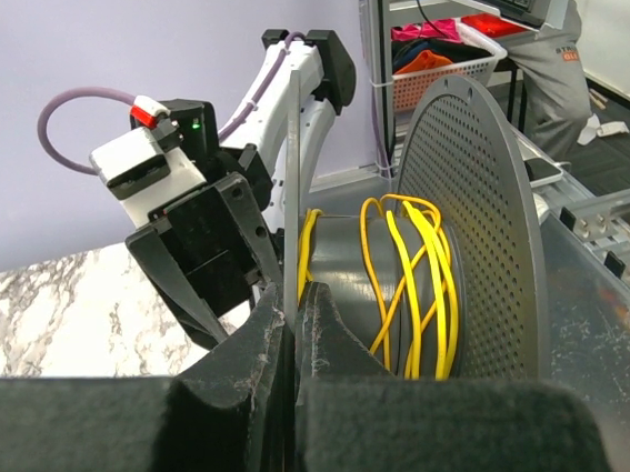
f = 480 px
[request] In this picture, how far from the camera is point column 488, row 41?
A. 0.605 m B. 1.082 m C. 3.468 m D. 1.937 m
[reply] B. 1.082 m
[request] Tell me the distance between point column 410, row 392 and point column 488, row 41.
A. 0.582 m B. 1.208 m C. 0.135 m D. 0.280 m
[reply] B. 1.208 m
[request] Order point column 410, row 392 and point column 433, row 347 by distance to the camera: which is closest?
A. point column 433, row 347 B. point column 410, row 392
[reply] B. point column 410, row 392
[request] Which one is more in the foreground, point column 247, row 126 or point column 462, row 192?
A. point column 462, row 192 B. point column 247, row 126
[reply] A. point column 462, row 192
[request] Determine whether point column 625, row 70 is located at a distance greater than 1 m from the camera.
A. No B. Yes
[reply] B. Yes
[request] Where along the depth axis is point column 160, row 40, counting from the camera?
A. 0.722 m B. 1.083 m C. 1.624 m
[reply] A. 0.722 m
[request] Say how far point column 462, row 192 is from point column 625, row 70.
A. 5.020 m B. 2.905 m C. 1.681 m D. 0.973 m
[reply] B. 2.905 m
